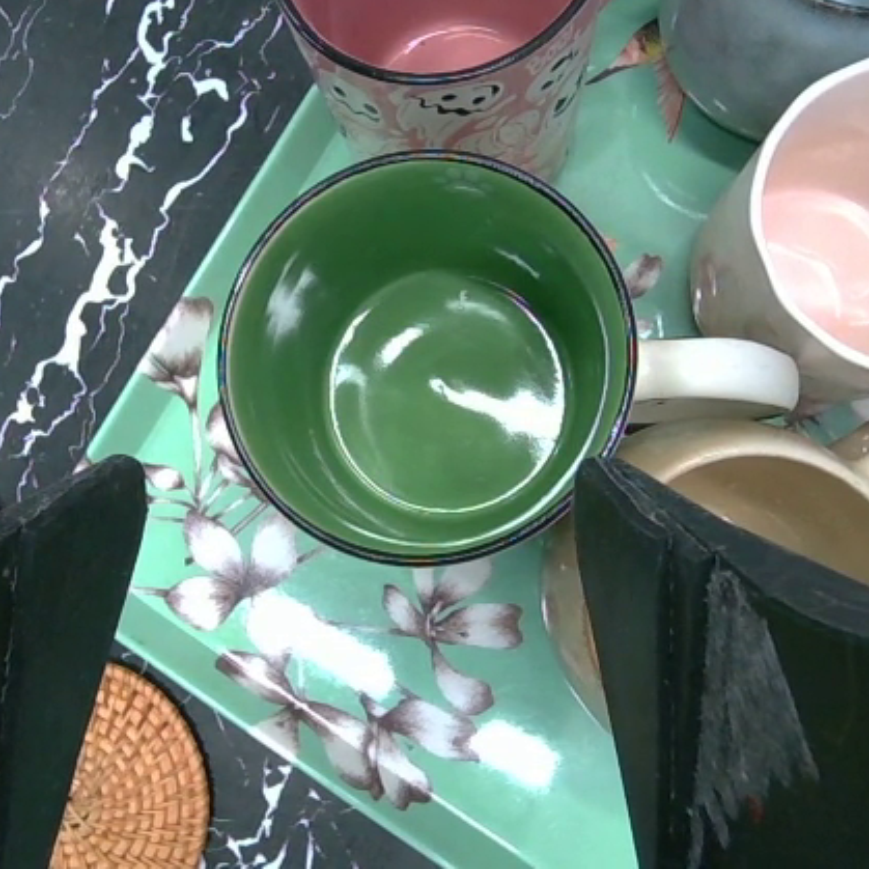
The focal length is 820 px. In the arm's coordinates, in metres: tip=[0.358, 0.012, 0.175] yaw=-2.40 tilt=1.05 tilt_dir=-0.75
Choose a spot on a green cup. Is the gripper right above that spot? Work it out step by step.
Green cup: at (430, 345)
Going straight down, the gripper lands at: (423, 491)
Gap right in the image ≈ 0.003 m
Gap up in the image ≈ 0.053 m
Image right, in the arm's axes = (cos(yaw), sin(yaw)) = (cos(-2.40), sin(-2.40)) = (-0.737, -0.675)
Image up, in the arm's axes = (-sin(yaw), cos(yaw)) = (0.675, -0.737)
Move = gap right * image right + gap up * image up = 0.003 * (-0.737, -0.675) + 0.053 * (0.675, -0.737) = (0.034, -0.041) m
New position = tip + move = (0.358, 0.012) + (0.034, -0.041) = (0.392, -0.029) m
Length of the move = sqrt(0.034^2 + (-0.041)^2) = 0.053 m
Lined up (within 0.02 m)? 0.053 >= 0.02, so no
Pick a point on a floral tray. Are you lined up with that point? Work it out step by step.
Floral tray: at (411, 687)
Going straight down, the gripper lands at: (423, 491)
Gap right in the image ≈ -0.007 m
Gap up in the image ≈ -0.070 m
Image right, in the arm's axes = (cos(yaw), sin(yaw)) = (cos(-2.40), sin(-2.40)) = (-0.737, -0.675)
Image up, in the arm's axes = (-sin(yaw), cos(yaw)) = (0.675, -0.737)
Move = gap right * image right + gap up * image up = -0.007 * (-0.737, -0.675) + (-0.070) * (0.675, -0.737) = (-0.042, 0.056) m
New position = tip + move = (0.358, 0.012) + (-0.042, 0.056) = (0.316, 0.068) m
Length of the move = sqrt((-0.042)^2 + 0.056^2) = 0.070 m
Lined up (within 0.02 m)? 0.070 >= 0.02, so no
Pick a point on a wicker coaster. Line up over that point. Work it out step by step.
Wicker coaster: at (139, 797)
Going straight down, the gripper lands at: (423, 491)
Gap right in the image ≈ -0.108 m
Gap up in the image ≈ -0.111 m
Image right, in the arm's axes = (cos(yaw), sin(yaw)) = (cos(-2.40), sin(-2.40)) = (-0.737, -0.675)
Image up, in the arm's axes = (-sin(yaw), cos(yaw)) = (0.675, -0.737)
Move = gap right * image right + gap up * image up = -0.108 * (-0.737, -0.675) + (-0.111) * (0.675, -0.737) = (0.005, 0.155) m
New position = tip + move = (0.358, 0.012) + (0.005, 0.155) = (0.363, 0.167) m
Length of the move = sqrt(0.005^2 + 0.155^2) = 0.155 m
Lined up before moving (within 0.02 m)? 0.155 >= 0.02, so no
